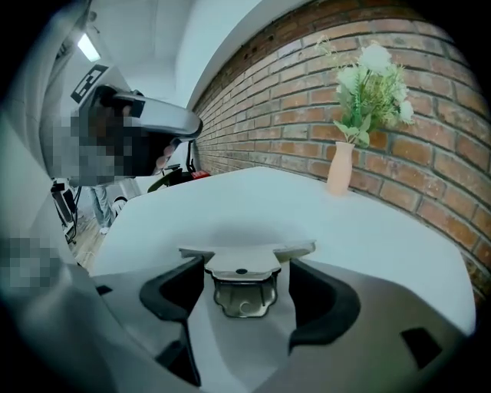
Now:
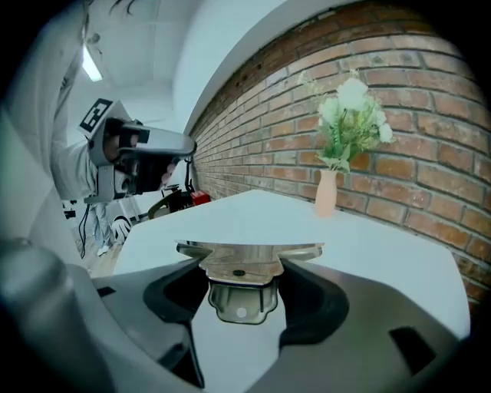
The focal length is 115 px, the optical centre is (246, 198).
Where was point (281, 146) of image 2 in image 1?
[292, 119]
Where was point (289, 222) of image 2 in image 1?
[299, 197]
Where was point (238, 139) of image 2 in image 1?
[245, 112]
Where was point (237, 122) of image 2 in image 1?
[244, 95]
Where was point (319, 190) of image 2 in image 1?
[332, 166]
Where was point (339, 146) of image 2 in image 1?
[358, 117]
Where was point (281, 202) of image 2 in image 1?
[288, 178]
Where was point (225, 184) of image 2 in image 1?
[228, 162]
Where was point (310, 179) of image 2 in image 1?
[322, 155]
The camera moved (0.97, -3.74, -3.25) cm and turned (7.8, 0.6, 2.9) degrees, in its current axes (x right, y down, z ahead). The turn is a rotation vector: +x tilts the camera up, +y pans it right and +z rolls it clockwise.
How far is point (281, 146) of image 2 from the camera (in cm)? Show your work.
Same point in image 1: (292, 119)
Lens distortion: too large to triangulate
Depth ≈ 42.5 cm
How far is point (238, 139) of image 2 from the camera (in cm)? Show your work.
Same point in image 1: (245, 112)
Lens distortion: too large to triangulate
Depth ≈ 64.2 cm
